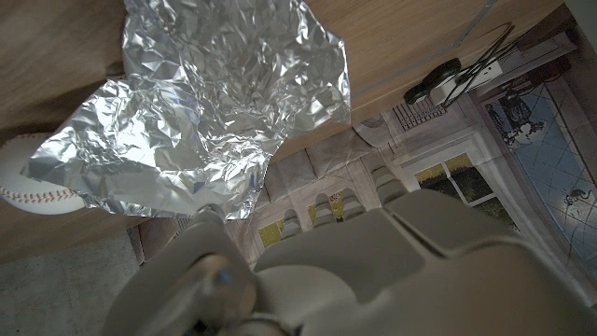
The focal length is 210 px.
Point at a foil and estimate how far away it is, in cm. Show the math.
Pixel: (215, 104)
Edges: (76, 110), (350, 110)
Size in pixels = 350 − 76 = 274 px
Physical size ≈ 21.4 cm
Depth = focal length × physical size / size in pixels = 210 × 21.4 / 274 = 16.4 cm
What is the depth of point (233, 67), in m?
0.130
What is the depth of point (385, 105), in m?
0.590
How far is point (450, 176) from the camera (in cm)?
59.8
